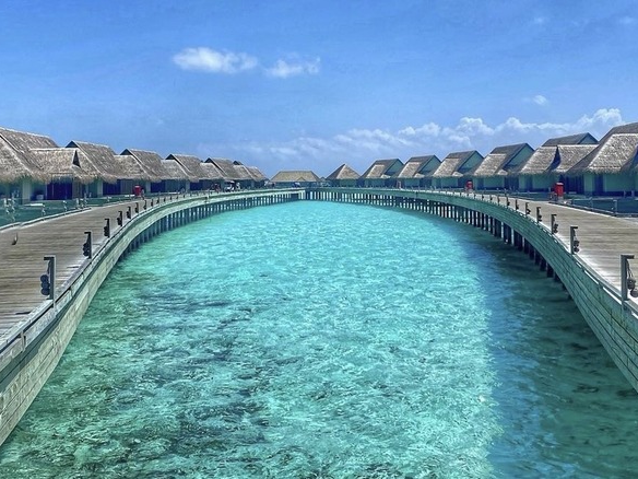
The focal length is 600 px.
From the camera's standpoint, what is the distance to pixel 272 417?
11.1 metres

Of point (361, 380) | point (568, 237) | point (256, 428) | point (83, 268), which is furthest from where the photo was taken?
point (568, 237)

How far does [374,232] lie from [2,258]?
33.7 meters

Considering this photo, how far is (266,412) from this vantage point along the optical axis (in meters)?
11.3

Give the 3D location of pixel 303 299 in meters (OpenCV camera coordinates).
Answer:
(-0.57, 2.16, 21.90)

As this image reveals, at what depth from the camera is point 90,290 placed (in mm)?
18920

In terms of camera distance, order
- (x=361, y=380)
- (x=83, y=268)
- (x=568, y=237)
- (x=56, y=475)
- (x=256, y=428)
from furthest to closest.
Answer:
(x=568, y=237) → (x=83, y=268) → (x=361, y=380) → (x=256, y=428) → (x=56, y=475)

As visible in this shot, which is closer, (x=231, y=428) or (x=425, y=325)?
(x=231, y=428)

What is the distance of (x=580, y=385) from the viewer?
1220 cm

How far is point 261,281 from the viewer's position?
84.8ft

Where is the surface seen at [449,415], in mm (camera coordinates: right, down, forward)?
(2422, 3251, 11125)

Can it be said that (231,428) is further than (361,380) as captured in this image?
No

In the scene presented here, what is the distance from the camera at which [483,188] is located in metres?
77.6

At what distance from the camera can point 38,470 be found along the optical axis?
29.5 feet

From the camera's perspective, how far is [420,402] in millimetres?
11700

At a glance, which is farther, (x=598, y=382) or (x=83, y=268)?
(x=83, y=268)

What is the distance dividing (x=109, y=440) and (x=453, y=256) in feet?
83.9

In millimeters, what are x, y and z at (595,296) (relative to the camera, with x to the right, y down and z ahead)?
(6393, 1325, 13759)

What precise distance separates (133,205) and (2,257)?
2795 centimetres

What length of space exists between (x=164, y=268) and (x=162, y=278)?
311 centimetres

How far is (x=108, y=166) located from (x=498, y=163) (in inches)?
1774

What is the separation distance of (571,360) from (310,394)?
628 centimetres

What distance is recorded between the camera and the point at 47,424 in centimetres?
1054
